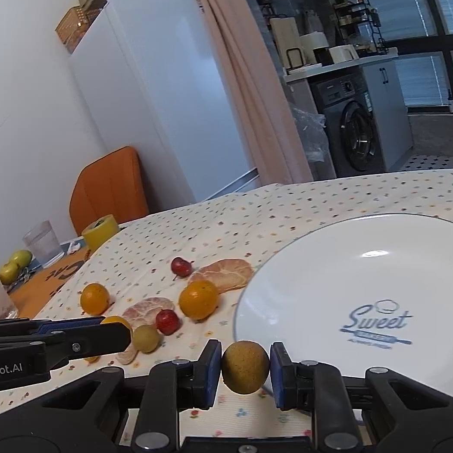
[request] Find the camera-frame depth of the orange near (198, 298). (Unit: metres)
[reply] 0.294 m
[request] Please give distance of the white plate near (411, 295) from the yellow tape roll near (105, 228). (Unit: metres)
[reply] 0.570 m
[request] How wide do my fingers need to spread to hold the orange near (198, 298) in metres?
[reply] 0.040 m
